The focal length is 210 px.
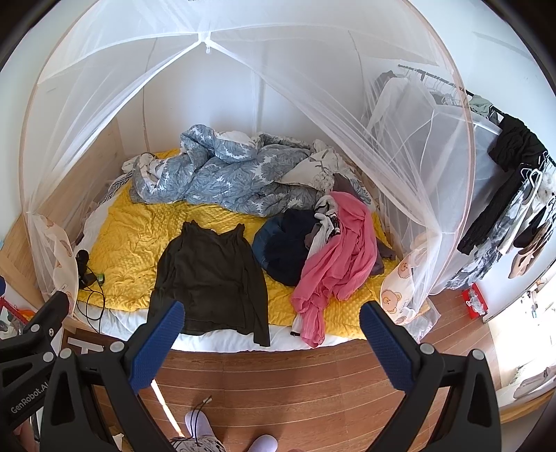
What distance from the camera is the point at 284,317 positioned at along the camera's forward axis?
74.8 centimetres

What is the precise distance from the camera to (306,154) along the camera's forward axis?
1213 mm

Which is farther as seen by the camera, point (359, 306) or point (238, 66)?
point (238, 66)

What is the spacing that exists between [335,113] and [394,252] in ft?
2.554

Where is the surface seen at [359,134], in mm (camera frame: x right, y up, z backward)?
(206, 246, -425)

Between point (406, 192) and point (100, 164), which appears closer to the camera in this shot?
point (406, 192)

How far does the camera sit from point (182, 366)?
866mm

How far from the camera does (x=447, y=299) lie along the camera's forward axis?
1280 millimetres

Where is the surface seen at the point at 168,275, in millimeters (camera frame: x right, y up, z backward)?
(-422, -143, -788)

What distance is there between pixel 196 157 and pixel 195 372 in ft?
3.452

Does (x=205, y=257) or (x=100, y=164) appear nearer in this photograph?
(x=205, y=257)

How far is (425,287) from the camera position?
2.120ft

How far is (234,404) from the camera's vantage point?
0.783m

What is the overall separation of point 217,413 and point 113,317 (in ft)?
2.113

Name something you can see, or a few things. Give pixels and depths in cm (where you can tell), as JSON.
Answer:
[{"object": "clothes rack", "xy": [478, 96]}, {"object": "white mosquito net", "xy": [400, 139]}, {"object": "yellow bedspread", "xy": [129, 236], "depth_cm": 90.4}, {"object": "crumpled blue-grey floral duvet", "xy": [226, 177], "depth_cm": 94.2}, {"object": "navy garment", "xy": [285, 243], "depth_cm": 86.4}]

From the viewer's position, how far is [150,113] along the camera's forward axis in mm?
1197

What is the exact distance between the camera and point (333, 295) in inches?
32.23

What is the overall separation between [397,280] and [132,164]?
1.737 metres
